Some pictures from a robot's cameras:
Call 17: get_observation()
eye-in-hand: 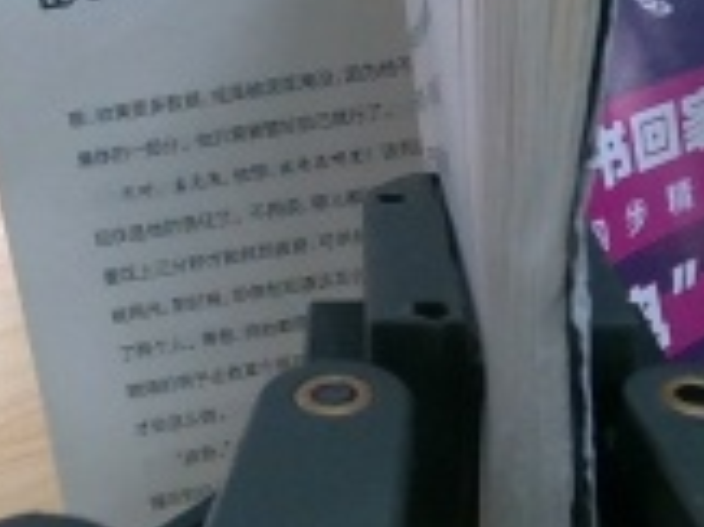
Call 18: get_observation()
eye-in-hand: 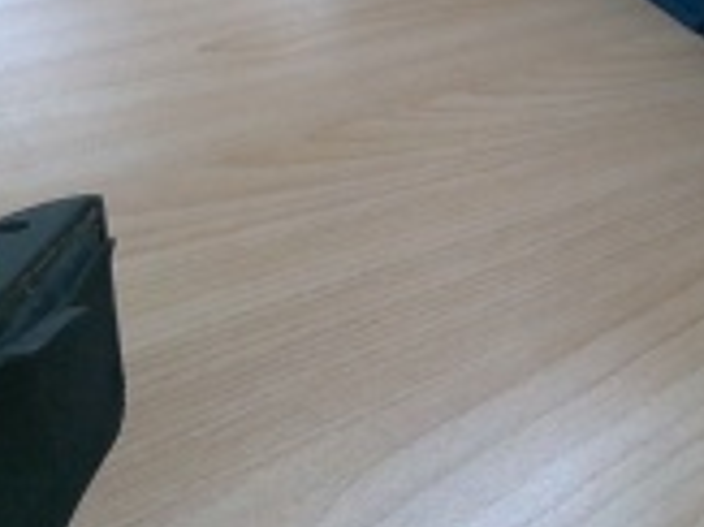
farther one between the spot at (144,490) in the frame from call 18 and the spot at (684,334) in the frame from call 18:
the spot at (684,334) in the frame from call 18
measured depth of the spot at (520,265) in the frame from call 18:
0.260 m
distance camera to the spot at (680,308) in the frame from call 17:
0.151 m
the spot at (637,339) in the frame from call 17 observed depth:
0.082 m
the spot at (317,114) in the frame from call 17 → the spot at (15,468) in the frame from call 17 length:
0.189 m
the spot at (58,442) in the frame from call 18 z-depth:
0.089 m
